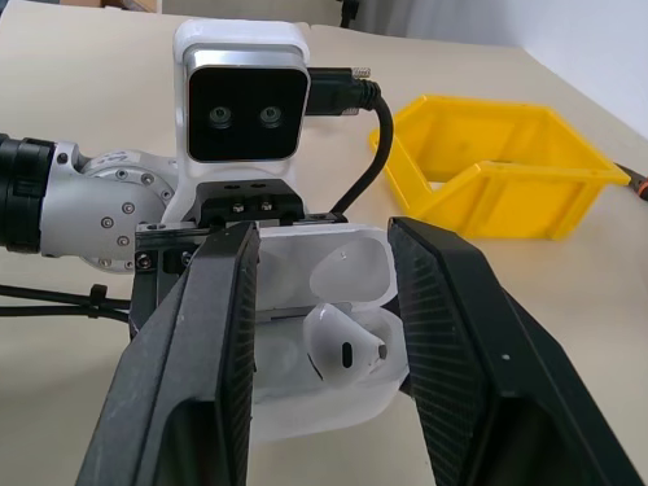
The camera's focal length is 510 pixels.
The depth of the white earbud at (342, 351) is 12.2 cm.
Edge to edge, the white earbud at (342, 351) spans 2.0 cm.
